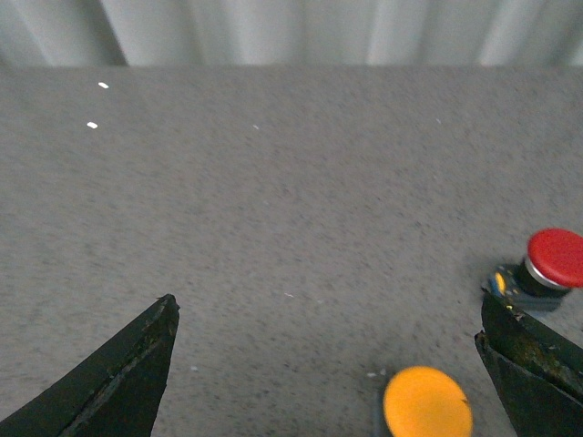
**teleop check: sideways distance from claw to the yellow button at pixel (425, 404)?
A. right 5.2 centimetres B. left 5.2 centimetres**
A. right 5.2 centimetres

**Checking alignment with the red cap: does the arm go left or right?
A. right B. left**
A. right

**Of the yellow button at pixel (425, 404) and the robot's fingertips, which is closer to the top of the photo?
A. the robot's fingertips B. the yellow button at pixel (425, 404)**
A. the robot's fingertips

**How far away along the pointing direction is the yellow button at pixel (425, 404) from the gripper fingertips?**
2.3 centimetres

